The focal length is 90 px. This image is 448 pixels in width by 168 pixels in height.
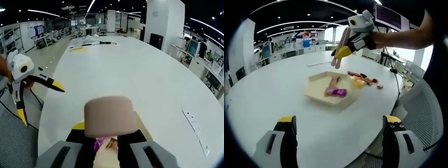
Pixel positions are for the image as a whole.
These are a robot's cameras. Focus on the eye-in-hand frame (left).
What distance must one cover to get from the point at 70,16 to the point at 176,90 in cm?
793.1

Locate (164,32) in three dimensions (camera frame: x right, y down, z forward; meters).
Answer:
(1.583, -1.513, 1.961)

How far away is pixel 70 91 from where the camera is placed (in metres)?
0.358

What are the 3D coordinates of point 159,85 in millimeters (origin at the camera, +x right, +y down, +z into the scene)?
(256, 9, 426)

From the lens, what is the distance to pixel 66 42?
174.00 inches

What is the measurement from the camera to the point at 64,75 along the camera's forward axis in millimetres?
451

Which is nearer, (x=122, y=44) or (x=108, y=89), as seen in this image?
(x=108, y=89)

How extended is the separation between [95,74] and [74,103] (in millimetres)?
212

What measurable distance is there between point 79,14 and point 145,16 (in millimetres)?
5480

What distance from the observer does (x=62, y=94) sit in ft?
1.121

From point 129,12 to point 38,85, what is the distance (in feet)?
24.667

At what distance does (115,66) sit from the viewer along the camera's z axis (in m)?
0.550

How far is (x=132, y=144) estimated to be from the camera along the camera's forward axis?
61 millimetres

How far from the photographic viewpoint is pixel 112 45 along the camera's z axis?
95.6 centimetres

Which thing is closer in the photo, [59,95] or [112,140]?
[112,140]

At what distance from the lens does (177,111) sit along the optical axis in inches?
11.64

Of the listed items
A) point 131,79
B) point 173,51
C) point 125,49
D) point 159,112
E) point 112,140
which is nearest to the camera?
point 112,140
